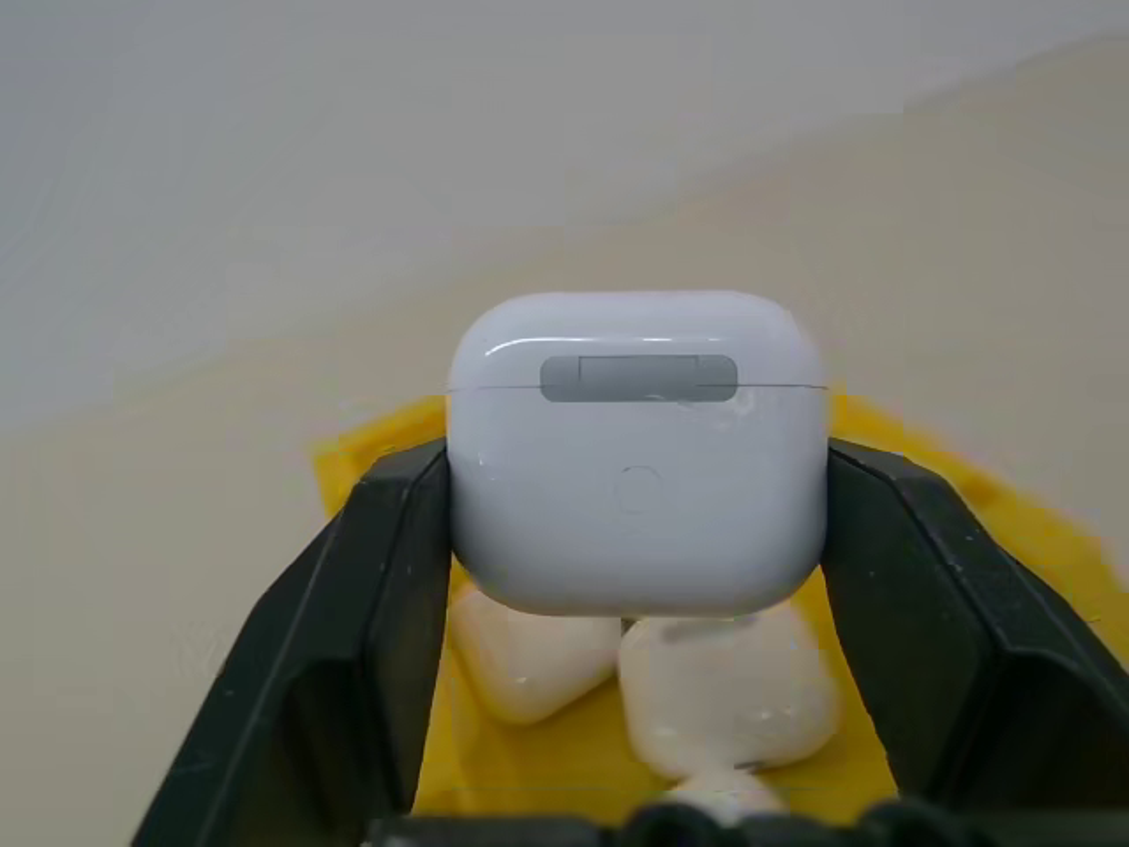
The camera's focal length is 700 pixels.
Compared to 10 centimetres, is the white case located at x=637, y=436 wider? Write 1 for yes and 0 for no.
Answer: 0
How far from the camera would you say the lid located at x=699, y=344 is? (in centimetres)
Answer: About 9 centimetres.
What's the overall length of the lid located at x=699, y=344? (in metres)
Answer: I'd say 0.05 metres.
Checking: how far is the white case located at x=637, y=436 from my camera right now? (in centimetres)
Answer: Roughly 9 centimetres.
